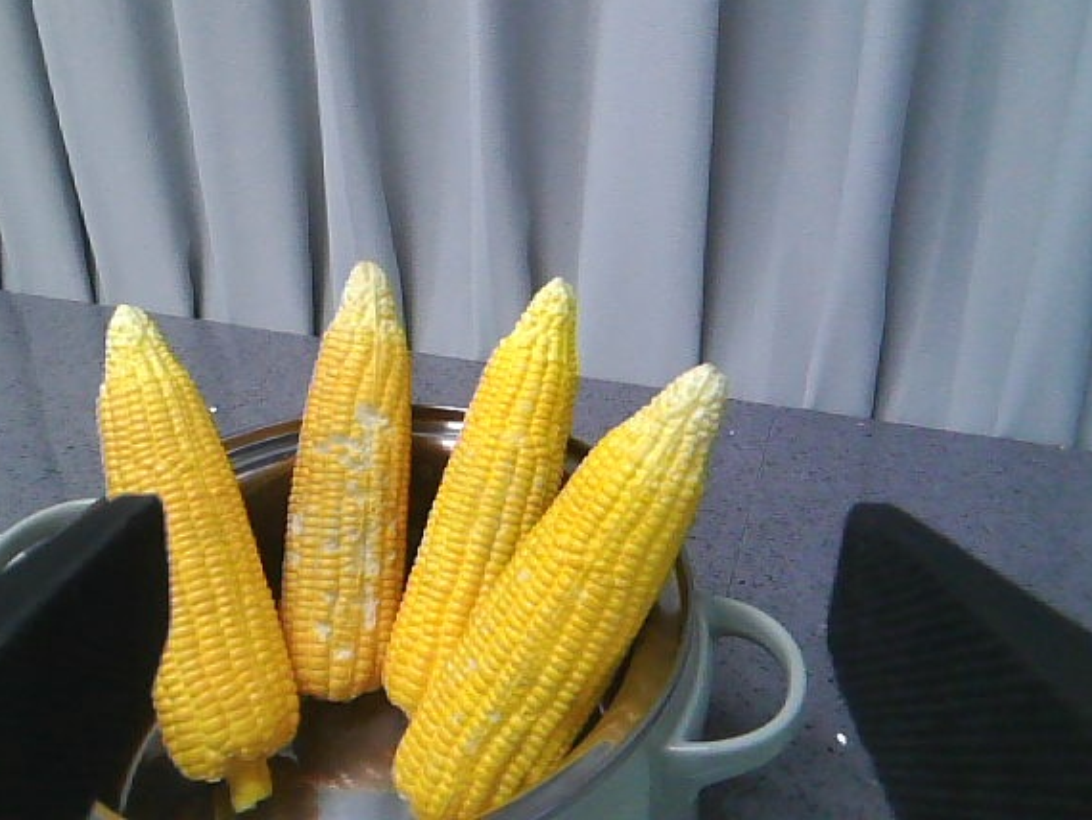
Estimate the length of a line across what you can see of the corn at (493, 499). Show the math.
Real size ≈ 17.6 cm
Edges: (412, 712), (572, 293)
Size in the image = √((572 - 412)² + (712 - 293)²) = 449 px
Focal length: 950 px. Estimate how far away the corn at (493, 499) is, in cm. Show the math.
Distance = focal length × real size / size in the image = 950 × 17.6 / 449 = 37.2 cm
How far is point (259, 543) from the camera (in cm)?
41.5
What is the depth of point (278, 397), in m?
0.762
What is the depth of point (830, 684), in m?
0.472
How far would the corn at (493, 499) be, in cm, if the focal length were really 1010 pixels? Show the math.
Distance = focal length × real size / size in the image = 1010 × 17.6 / 449 = 39.6 cm
